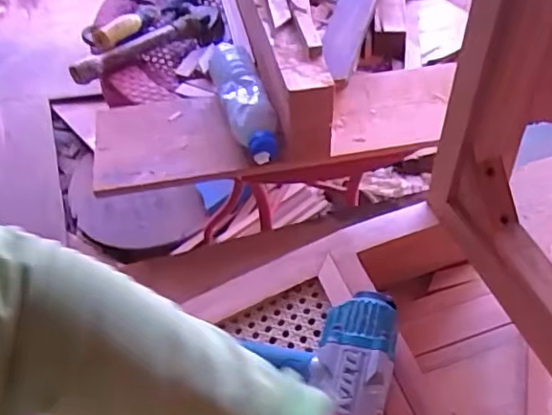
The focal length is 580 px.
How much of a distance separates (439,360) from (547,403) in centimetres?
11.2

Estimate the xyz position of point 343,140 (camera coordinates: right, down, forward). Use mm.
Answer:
(85, -82, 717)

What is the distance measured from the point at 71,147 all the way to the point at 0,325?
4.659 feet

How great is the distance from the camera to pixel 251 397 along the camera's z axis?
31.3 cm

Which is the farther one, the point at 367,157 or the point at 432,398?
the point at 367,157

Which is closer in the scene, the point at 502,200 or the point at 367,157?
the point at 502,200

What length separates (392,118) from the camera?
0.74m

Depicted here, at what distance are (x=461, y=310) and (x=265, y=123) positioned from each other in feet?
1.00

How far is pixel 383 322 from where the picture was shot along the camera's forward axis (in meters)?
0.49

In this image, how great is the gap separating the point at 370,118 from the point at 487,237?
0.25 meters

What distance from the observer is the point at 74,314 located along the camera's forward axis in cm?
31.6

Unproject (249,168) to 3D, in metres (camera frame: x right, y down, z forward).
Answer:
(-0.030, -0.044, 0.684)

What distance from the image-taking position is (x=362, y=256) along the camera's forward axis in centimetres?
58.6

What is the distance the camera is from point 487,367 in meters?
0.58

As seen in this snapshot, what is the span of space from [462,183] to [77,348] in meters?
0.39

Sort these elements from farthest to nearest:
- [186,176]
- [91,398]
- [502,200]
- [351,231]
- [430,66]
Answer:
[430,66] → [186,176] → [351,231] → [502,200] → [91,398]

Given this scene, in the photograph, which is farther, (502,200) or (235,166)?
(235,166)

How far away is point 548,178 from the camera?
2.507 feet

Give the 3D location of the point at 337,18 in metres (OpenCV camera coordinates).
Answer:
(0.094, -0.280, 0.885)

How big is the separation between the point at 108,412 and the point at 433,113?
1.839ft

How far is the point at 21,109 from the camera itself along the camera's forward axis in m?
1.66

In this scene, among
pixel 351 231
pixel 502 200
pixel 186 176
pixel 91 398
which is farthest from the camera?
pixel 186 176

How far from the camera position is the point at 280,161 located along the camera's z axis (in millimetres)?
685
